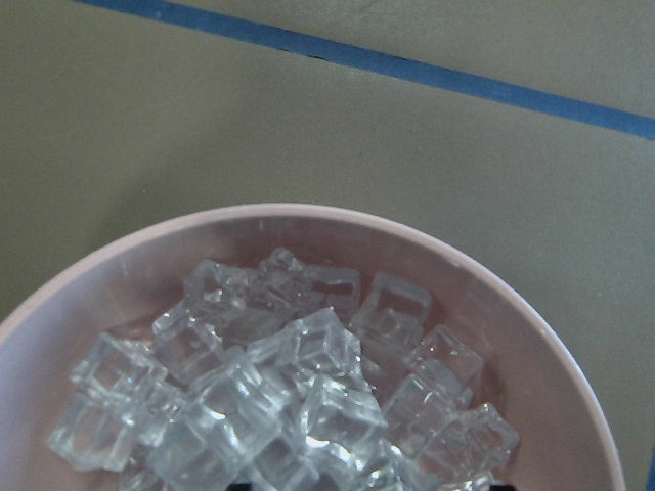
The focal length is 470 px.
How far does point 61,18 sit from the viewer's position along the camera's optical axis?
0.730 feet

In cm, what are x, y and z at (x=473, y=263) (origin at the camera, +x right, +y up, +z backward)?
(4.1, -0.5, -13.3)

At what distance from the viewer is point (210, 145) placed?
0.226 meters

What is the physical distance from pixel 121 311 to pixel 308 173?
10.5cm

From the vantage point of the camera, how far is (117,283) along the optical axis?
146mm

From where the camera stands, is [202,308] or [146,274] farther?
[202,308]

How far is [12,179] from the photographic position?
222 millimetres

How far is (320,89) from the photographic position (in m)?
0.228

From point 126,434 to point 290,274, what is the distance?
0.274 feet

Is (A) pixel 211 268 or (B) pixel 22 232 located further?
(B) pixel 22 232

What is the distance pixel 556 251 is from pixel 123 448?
211 millimetres

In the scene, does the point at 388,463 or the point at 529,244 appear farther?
the point at 529,244

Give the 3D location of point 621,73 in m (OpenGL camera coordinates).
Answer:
(0.146, 0.085, -0.235)

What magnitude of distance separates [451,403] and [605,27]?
200mm

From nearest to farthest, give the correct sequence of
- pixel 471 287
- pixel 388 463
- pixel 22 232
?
pixel 471 287
pixel 388 463
pixel 22 232

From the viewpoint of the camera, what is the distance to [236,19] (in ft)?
0.742

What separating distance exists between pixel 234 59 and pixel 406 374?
0.163 meters

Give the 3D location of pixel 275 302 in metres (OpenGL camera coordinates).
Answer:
(-0.020, -0.022, -0.179)

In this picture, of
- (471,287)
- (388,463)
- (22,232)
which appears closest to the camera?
(471,287)

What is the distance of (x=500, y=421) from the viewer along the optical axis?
0.595 feet

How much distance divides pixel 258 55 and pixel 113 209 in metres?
0.101

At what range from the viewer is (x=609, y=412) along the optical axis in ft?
0.776

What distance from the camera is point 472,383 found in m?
0.180
